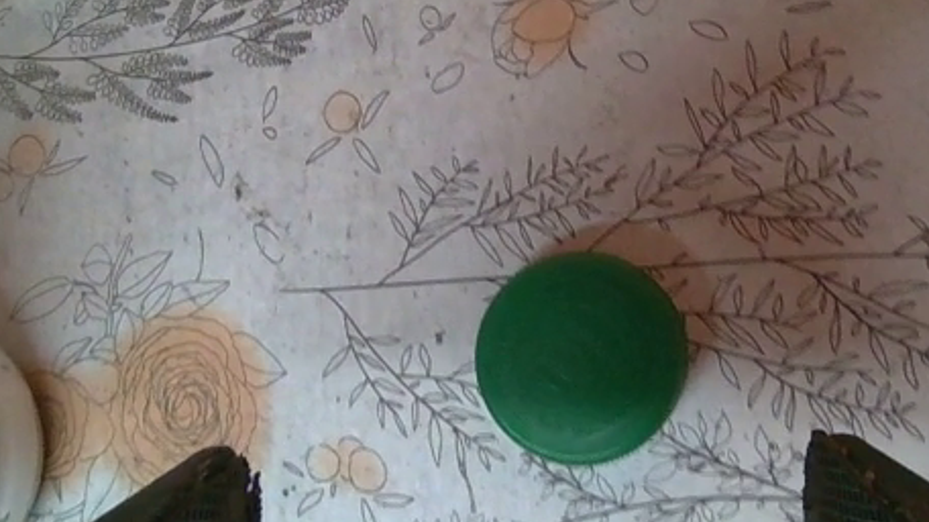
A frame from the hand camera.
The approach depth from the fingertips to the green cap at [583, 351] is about 4.5 cm.
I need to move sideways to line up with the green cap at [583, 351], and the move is 1.1 cm to the right.
